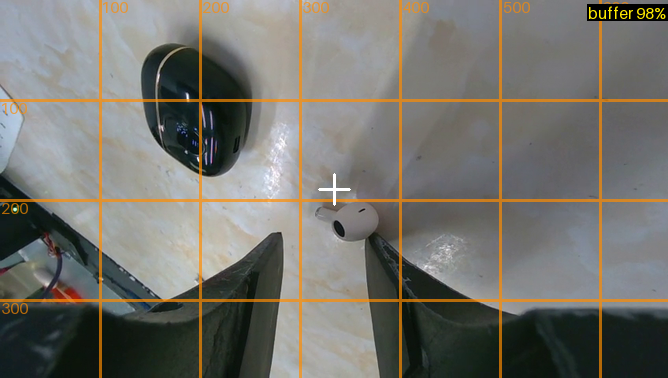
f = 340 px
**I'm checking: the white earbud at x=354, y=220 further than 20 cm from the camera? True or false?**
False

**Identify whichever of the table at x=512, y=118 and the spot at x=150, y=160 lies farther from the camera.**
spot at x=150, y=160

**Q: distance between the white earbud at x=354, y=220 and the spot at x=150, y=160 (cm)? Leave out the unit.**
15.1

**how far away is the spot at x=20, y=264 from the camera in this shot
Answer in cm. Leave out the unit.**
82.4

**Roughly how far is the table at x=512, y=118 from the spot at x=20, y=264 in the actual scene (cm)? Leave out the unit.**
111.3

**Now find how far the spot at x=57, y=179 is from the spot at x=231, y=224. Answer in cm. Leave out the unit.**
26.5

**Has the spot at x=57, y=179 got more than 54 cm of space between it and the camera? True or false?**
False

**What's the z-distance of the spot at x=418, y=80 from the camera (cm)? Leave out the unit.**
9.9

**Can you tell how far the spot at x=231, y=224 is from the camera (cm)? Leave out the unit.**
20.9

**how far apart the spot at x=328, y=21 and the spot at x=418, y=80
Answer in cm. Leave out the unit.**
3.3

